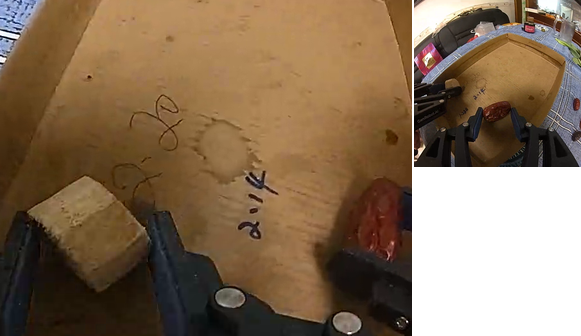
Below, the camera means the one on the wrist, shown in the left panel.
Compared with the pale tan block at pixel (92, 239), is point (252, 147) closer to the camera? No
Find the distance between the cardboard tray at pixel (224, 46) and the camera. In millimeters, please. 185 millimeters
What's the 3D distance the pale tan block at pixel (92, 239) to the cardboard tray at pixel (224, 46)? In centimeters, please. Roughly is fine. 12 centimeters
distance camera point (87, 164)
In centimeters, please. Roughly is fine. 14 centimeters
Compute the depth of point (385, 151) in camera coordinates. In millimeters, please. 194 millimeters
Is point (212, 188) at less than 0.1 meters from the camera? No
